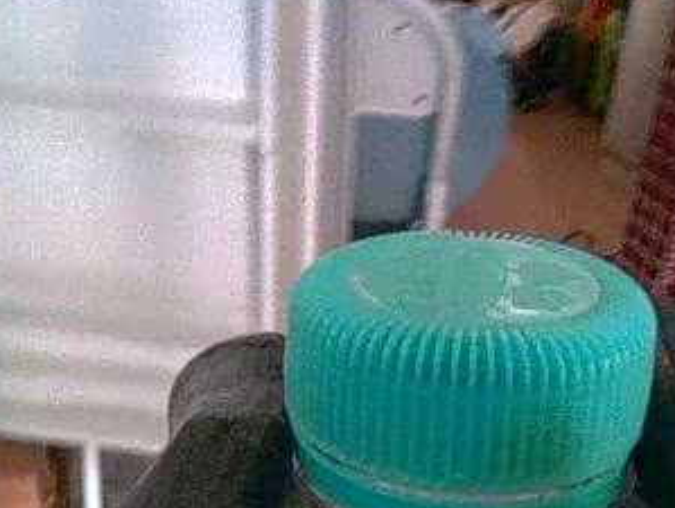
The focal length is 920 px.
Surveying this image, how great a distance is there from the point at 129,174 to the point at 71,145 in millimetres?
55

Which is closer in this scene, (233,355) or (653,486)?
(653,486)

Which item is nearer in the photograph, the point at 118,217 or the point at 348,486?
the point at 348,486

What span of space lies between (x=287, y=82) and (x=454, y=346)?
2.117 feet

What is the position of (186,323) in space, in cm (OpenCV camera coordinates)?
(-14.7, 6.8, 88.3)

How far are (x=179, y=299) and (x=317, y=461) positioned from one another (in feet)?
2.69

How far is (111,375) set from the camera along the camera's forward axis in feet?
2.76

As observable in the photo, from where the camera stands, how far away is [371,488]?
0.07 meters

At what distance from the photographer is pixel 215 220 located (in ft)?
2.73

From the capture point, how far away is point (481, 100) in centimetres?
94.7

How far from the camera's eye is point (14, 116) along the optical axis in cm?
77.6

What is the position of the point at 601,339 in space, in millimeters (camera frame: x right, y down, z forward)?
(19, 6, 64)

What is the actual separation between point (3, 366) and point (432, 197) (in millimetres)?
469

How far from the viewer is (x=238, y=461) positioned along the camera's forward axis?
67mm

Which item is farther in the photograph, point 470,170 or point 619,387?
point 470,170

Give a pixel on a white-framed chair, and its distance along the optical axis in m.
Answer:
[407, 84], 0.912 m

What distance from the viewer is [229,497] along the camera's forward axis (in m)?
0.06

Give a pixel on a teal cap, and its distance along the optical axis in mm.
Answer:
(468,382), 63 mm

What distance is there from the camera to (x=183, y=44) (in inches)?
30.04
